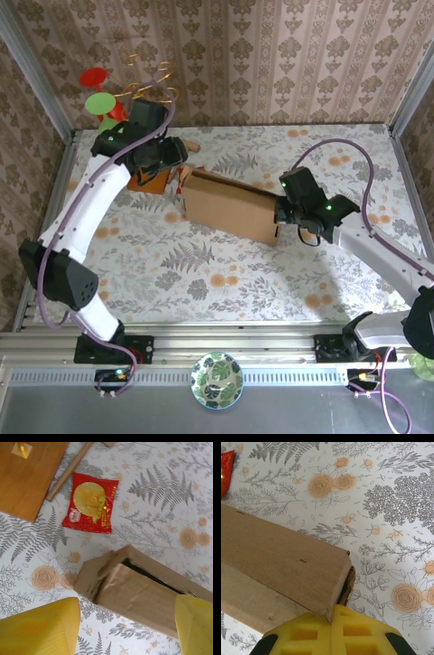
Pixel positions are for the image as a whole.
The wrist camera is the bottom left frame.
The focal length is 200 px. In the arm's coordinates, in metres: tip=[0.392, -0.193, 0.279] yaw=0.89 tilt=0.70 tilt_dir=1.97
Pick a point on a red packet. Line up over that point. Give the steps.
Red packet: at (89, 502)
Spot straight below the gripper: (70, 576)
Offset right in the picture ≈ 0.028 m
Offset up in the picture ≈ 0.127 m
Picture right, in the arm's axes = (cos(yaw), sin(yaw)) = (cos(0.89), sin(0.89)) = (0.629, 0.777)
Picture up, in the arm's axes = (-sin(yaw), cos(yaw)) = (-0.777, 0.629)
Move = offset right × picture right + offset up × picture up = 0.028 × (0.629, 0.777) + 0.127 × (-0.777, 0.629) = (-0.081, 0.102) m
New position = tip + move = (0.392, -0.193) + (-0.081, 0.102) = (0.311, -0.091) m
Length of the move = √((-0.081)² + 0.102²) = 0.130 m
Already lined up (within 0.02 m)? 0.130 ≥ 0.02, so no
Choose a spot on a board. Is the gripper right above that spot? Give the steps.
Board: at (10, 467)
Spot straight below the gripper: (70, 576)
Offset right in the picture ≈ -0.098 m
Offset up in the picture ≈ 0.174 m
Picture right, in the arm's axes = (cos(yaw), sin(yaw)) = (cos(0.89), sin(0.89)) = (0.629, 0.777)
Picture up, in the arm's axes = (-sin(yaw), cos(yaw)) = (-0.777, 0.629)
Move = offset right × picture right + offset up × picture up = -0.098 × (0.629, 0.777) + 0.174 × (-0.777, 0.629) = (-0.197, 0.033) m
New position = tip + move = (0.392, -0.193) + (-0.197, 0.033) = (0.195, -0.160) m
Length of the move = √((-0.197)² + 0.033²) = 0.200 m
Lined up (within 0.02 m)? 0.200 ≥ 0.02, so no
